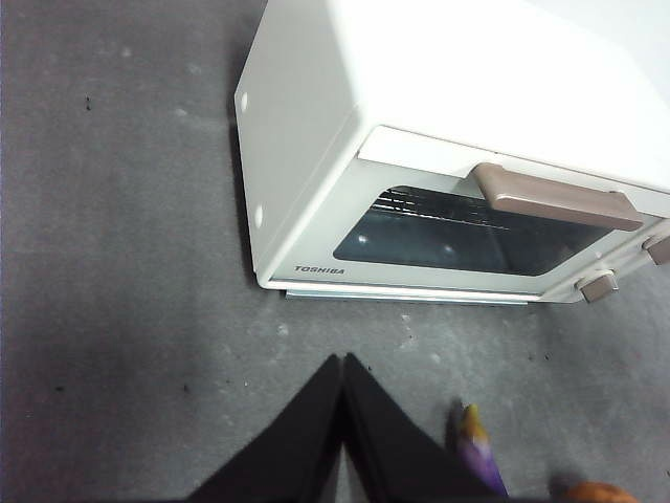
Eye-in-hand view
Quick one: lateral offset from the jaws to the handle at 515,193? 0.096 meters right, more or less.
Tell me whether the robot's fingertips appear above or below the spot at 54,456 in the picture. The robot's fingertips appear above the spot at 54,456 in the picture.
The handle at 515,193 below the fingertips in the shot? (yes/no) No.
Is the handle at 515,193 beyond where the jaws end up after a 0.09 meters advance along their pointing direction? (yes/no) yes
